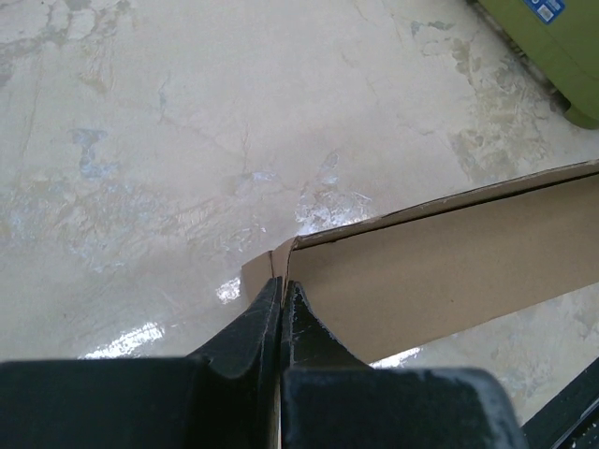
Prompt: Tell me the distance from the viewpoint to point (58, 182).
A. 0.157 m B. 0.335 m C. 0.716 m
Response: B. 0.335 m

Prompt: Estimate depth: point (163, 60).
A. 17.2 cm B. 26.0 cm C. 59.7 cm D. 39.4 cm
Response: D. 39.4 cm

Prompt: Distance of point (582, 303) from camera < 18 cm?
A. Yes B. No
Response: B. No

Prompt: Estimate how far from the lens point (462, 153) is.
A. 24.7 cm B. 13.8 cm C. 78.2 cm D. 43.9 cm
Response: D. 43.9 cm

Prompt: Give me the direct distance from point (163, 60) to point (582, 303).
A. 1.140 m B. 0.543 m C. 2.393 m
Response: B. 0.543 m

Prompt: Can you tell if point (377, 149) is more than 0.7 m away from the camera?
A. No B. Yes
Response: A. No

